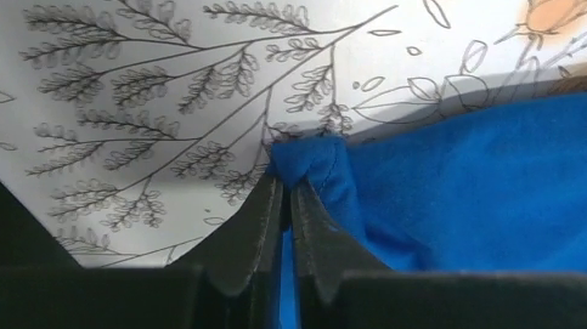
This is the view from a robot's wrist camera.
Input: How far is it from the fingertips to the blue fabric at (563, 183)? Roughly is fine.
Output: 9cm.
